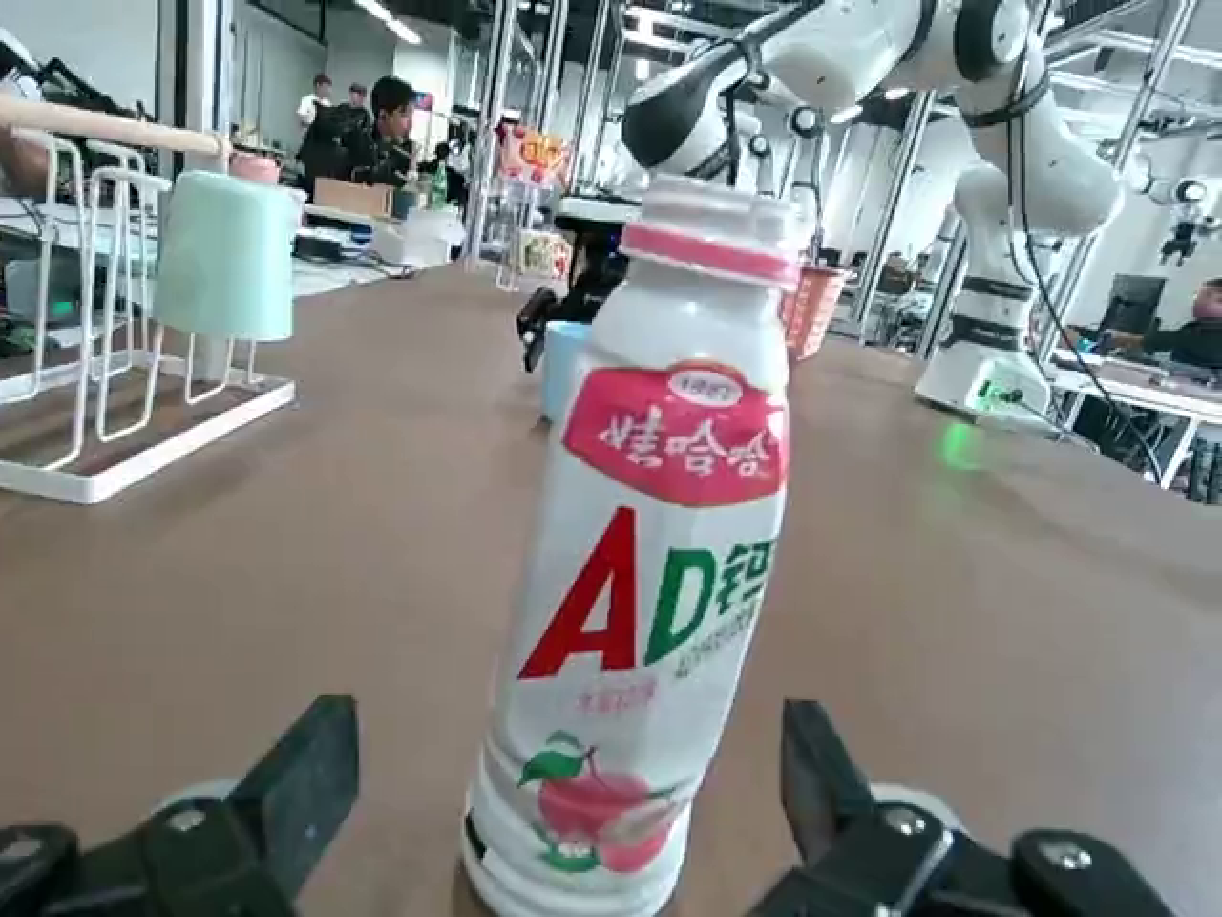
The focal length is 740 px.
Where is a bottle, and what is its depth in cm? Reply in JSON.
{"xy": [640, 575], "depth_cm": 16.3}
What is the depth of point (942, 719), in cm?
34.4
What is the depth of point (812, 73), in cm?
73.6
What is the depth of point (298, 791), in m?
0.116
